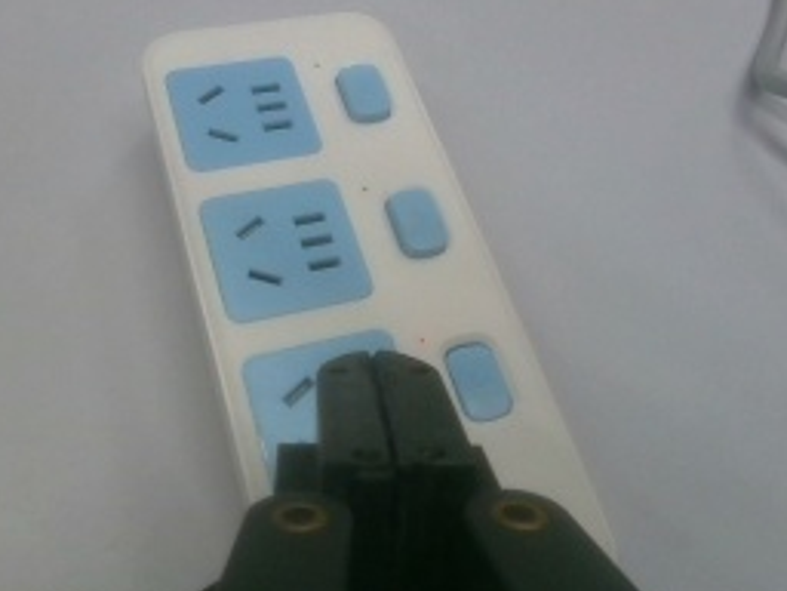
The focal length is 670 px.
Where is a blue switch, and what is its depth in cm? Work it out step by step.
Pixel: (484, 392)
Endpoints: (465, 346), (492, 418)
Span in the image = √((492 - 465)² + (418 - 346)²) = 77 px
Physical span ≈ 1.7 cm
Distance = focal length · physical span / span in the image = 670 · 1.7 / 77 = 14.8 cm
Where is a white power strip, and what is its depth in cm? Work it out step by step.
Pixel: (339, 257)
Endpoints: (217, 366), (486, 251)
Span in the image = √((486 - 217)² + (366 - 251)²) = 293 px
Physical span ≈ 7.0 cm
Distance = focal length · physical span / span in the image = 670 · 7.0 / 293 = 16.0 cm
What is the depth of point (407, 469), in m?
0.078
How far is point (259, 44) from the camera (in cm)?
17.9
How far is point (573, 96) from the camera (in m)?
0.223
